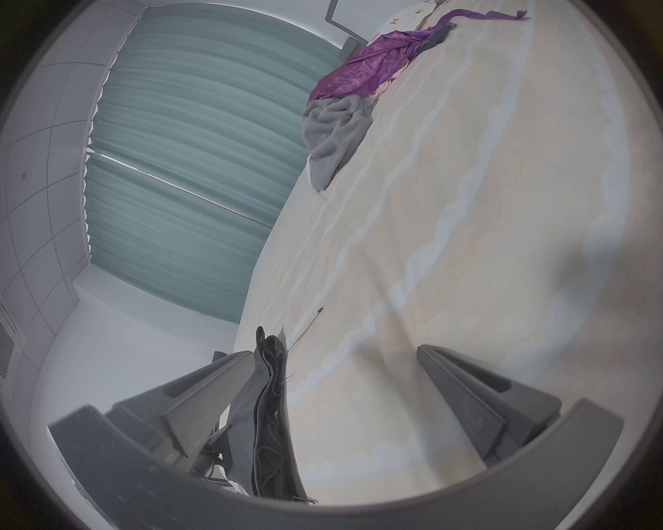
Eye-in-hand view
How much more remote from the camera is point (257,148) than point (339,202)? (Unit: feet)
Answer: The gap is 3.3 feet.
depth from camera for point (207,176)
(Unit: feet)
Answer: It's about 4.2 feet away.
Estimate depth: point (300,353). (Unit: feet)
Answer: The depth is 0.6 feet.
